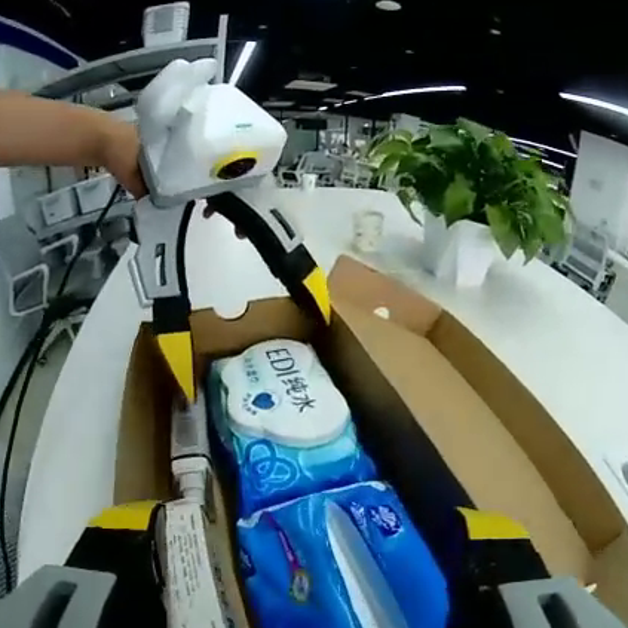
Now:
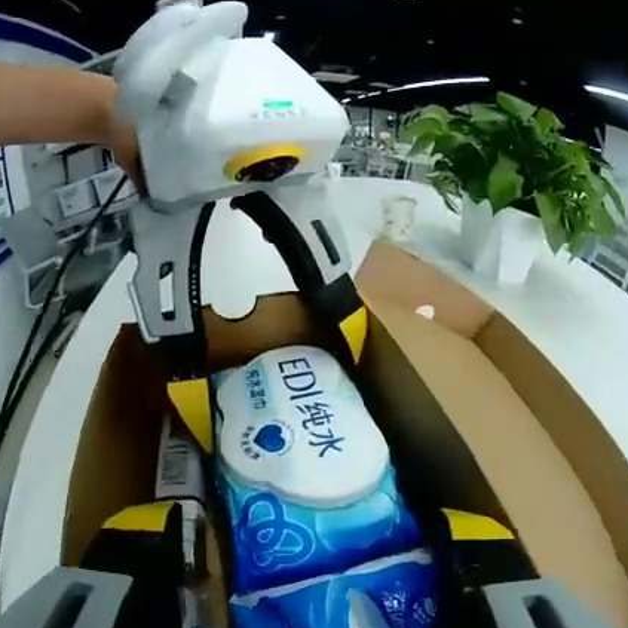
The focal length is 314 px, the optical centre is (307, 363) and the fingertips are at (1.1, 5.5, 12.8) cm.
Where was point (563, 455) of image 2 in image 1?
[502, 424]
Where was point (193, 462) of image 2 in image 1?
[202, 429]
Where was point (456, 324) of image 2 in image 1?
[410, 323]
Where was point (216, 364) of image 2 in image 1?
[218, 353]
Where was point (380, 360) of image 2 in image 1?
[342, 347]
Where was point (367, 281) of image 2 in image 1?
[333, 287]
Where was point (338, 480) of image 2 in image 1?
[313, 427]
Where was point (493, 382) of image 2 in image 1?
[439, 368]
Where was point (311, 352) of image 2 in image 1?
[290, 344]
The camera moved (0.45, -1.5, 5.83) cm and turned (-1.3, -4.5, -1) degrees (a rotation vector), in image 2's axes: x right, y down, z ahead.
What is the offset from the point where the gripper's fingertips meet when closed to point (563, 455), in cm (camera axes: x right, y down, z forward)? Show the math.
Same point in image 1: (502, 424)
Lens distortion: too large to triangulate
Estimated depth ≈ 16.9 cm
Right of the camera ≈ 19.1 cm
Down from the camera ≈ 6.8 cm
From the fingertips = (right, down, depth) - fingertips = (19.1, 6.8, 16.9) - (1.1, 5.5, 12.8) = (18.0, 1.3, 4.1) cm
Is that point where the fingertips would close? no
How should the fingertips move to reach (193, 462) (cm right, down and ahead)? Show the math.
Same point in image 1: (202, 429)
Lens distortion: too large to triangulate
Estimated depth ≈ 16.8 cm
Right of the camera ≈ -6.6 cm
Down from the camera ≈ 5.7 cm
From the fingertips = (right, down, depth) - fingertips = (-6.6, 5.7, 16.8) - (1.1, 5.5, 12.8) = (-7.7, 0.2, 4.0) cm
Is that point where the fingertips would close? no
